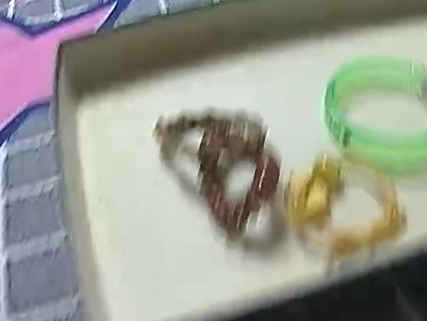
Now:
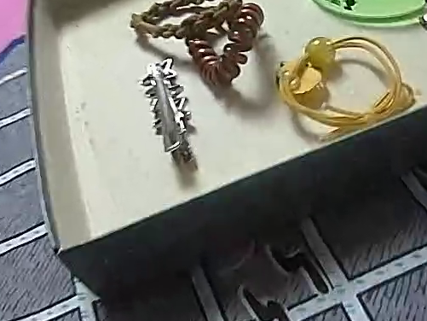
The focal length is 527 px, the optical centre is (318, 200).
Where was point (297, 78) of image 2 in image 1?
[304, 197]
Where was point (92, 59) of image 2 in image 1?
[111, 140]
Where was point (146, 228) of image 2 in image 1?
out of view
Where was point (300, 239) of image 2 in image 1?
out of view
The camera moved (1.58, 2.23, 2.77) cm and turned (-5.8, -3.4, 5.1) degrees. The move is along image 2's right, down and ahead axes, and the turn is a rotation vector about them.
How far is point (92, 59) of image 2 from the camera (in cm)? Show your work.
In image 1: (111, 140)
Lens distortion: too large to triangulate
Depth ≈ 25.2 cm
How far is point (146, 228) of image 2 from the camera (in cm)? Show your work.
In image 1: out of view, so can't triangulate
Depth ≈ 15.4 cm
